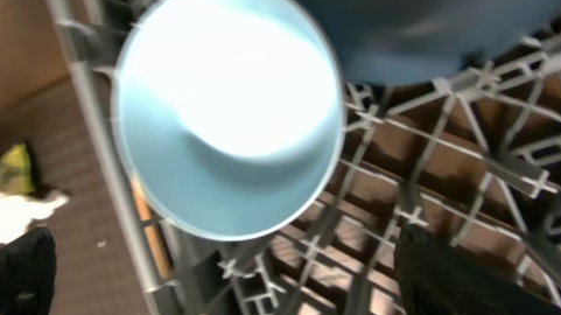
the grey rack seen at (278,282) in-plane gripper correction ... right 37 mm / down 166 mm
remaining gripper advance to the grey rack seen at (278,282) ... 142 mm
